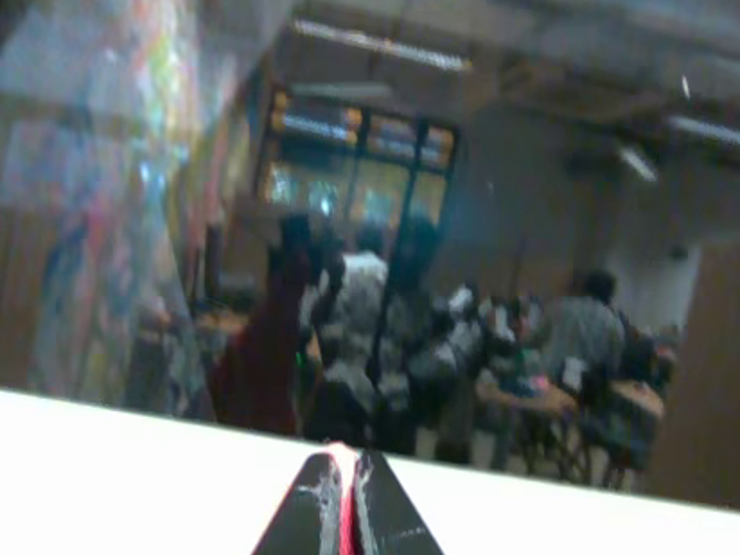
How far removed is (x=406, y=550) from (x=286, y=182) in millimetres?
521

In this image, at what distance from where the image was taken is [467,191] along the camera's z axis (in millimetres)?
589

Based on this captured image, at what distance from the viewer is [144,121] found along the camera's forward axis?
1.785ft

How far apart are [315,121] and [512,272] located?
248 millimetres

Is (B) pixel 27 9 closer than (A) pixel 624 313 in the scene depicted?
Yes

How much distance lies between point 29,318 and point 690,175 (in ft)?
2.229

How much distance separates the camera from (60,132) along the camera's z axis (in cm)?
53.3

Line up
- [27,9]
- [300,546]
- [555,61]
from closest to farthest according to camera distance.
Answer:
[300,546], [27,9], [555,61]

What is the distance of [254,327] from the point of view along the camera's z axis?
562 mm

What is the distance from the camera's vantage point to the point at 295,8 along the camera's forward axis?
1.844ft

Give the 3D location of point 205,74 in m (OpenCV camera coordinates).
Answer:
(-0.158, -0.194, 0.550)

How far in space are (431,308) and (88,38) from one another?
16.43 inches

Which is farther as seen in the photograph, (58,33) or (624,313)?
(624,313)

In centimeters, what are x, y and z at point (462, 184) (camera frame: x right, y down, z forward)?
(9.2, -9.3, 58.8)

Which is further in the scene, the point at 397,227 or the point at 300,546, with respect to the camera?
the point at 397,227

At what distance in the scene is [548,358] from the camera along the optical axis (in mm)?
604

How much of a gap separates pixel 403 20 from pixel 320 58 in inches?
3.60

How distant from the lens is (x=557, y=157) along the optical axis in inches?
23.71

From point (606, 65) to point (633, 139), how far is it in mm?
81

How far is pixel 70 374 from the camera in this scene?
1.771 ft

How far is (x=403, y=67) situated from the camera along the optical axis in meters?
0.577

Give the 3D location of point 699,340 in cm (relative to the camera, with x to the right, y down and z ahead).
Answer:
(34.8, 6.7, 62.8)

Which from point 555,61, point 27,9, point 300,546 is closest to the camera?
point 300,546
